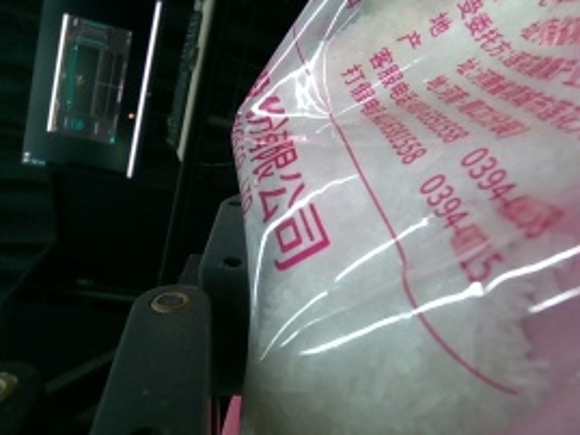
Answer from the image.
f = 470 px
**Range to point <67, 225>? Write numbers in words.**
One hundred eighty-one centimetres.

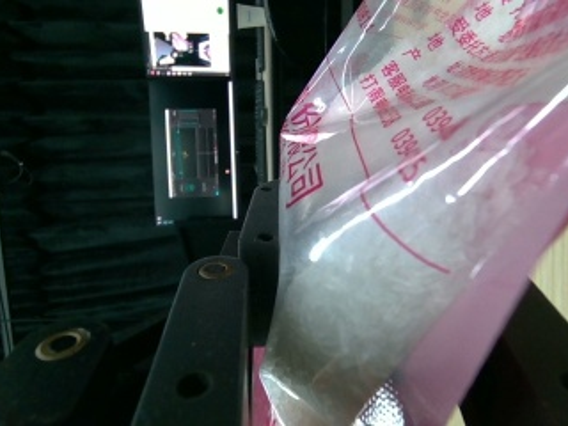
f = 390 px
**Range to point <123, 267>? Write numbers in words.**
Two hundred twenty-one centimetres.

